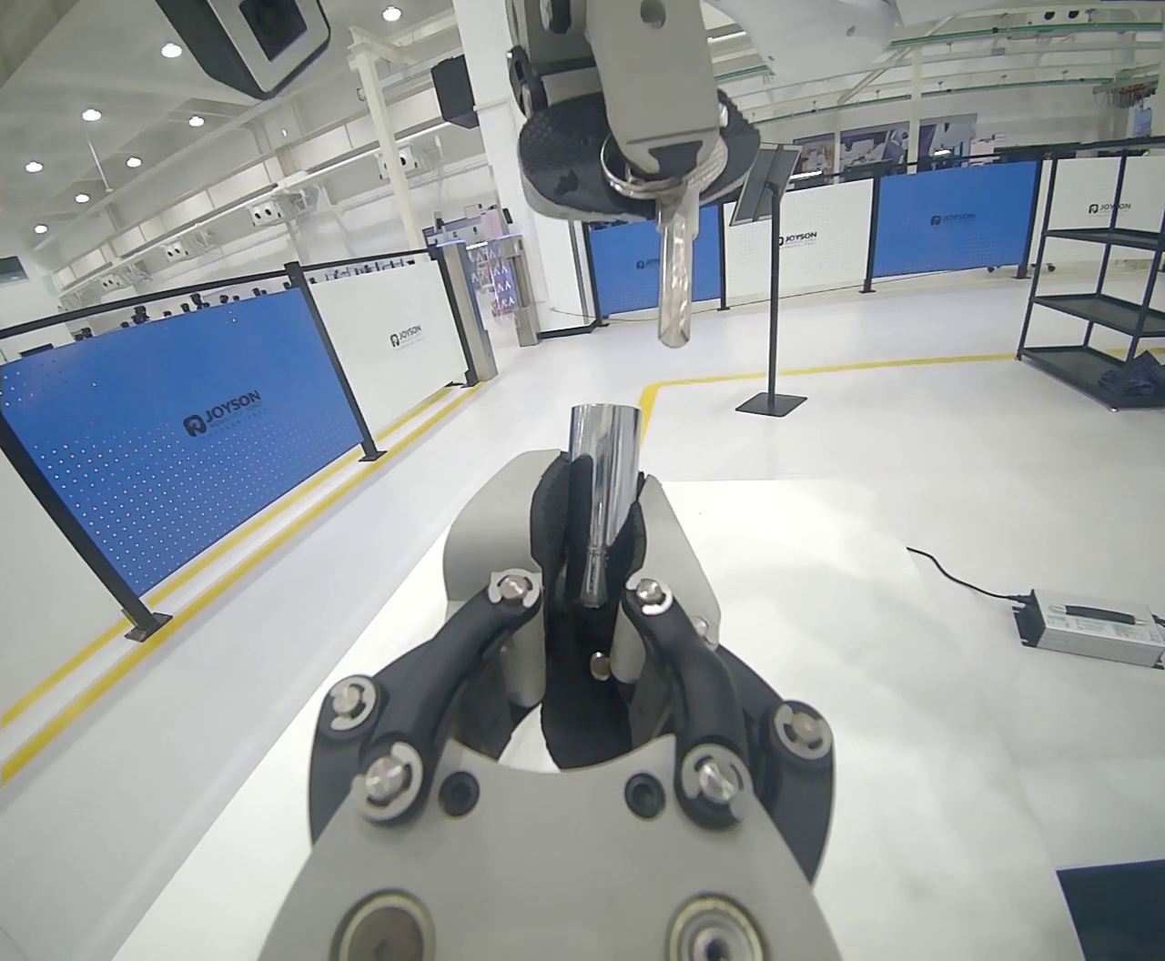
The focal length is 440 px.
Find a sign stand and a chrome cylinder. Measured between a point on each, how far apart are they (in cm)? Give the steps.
Sign stand: pixel (766, 181), depth ≈ 190.6 cm
Chrome cylinder: pixel (604, 431), depth ≈ 11.8 cm
Difference in the image plane ≈ 166.6 cm
Depth difference = 190.6 - 11.8 = 178.8 cm
Total distance = √(difference in the image plane² + depth difference²) = √(166.6² + 178.8²) = 244.4 cm
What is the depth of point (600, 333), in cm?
491.7
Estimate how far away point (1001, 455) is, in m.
1.589
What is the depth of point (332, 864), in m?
0.056
